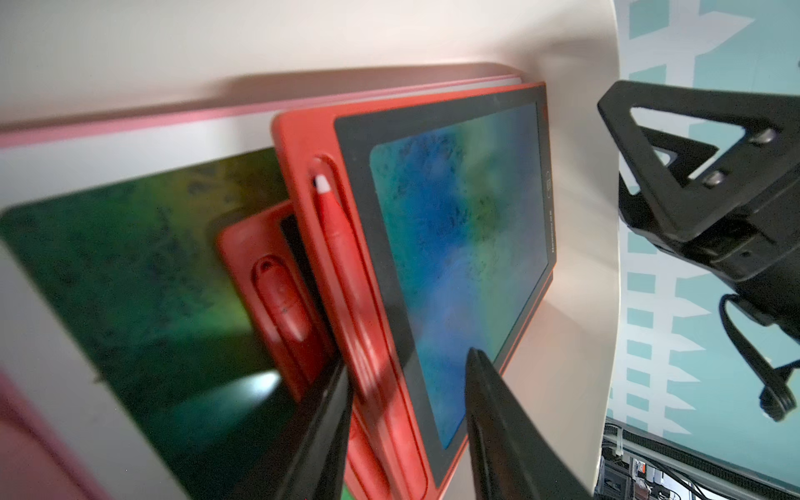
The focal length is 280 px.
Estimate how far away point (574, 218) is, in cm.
23.9
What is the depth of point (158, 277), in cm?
6.5
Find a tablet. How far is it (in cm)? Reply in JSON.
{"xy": [437, 167], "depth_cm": 11.1}
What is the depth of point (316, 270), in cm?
7.5
